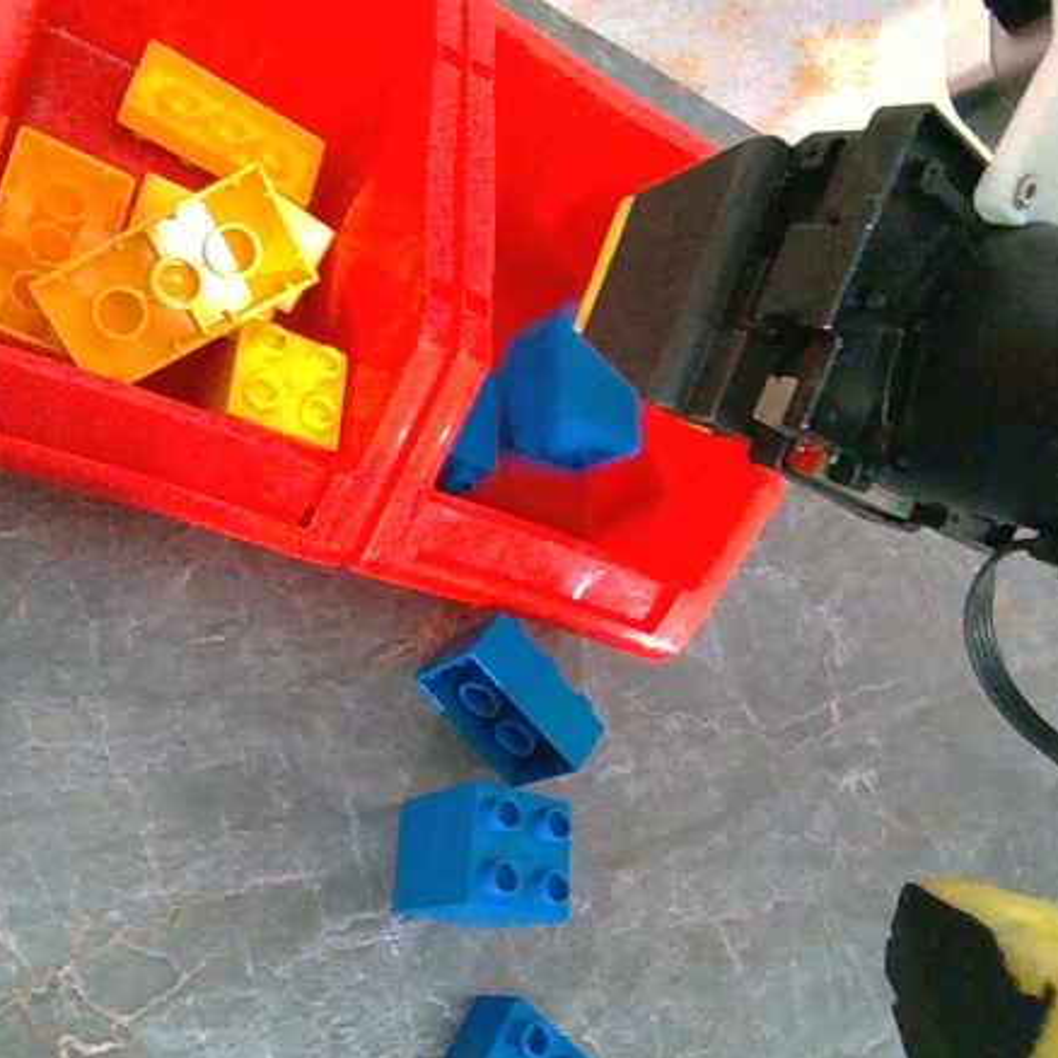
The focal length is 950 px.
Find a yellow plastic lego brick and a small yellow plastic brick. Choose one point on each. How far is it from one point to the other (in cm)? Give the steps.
Yellow plastic lego brick: at (179, 107), depth ≈ 30.4 cm
Small yellow plastic brick: at (286, 375), depth ≈ 25.3 cm
Offset in the image plane ≈ 10.6 cm
Depth offset = 30.4 − 25.3 = 5.1 cm
Distance = √(offset in the image plane² + depth offset²) = √(10.6² + 5.1²) = 11.8 cm
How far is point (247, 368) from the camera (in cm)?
24.7
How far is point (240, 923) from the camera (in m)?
0.241
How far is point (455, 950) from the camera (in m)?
0.270
